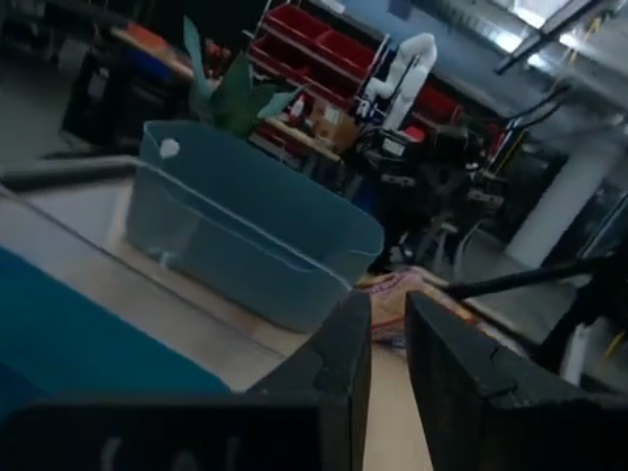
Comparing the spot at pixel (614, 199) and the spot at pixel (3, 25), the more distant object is the spot at pixel (614, 199).
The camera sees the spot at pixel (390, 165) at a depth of 61 cm.
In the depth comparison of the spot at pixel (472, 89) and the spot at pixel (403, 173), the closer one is the spot at pixel (403, 173).
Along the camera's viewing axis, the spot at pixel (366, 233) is 55 cm out.
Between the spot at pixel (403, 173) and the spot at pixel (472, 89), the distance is 432 cm.
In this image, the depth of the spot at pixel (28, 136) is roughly 266 cm.
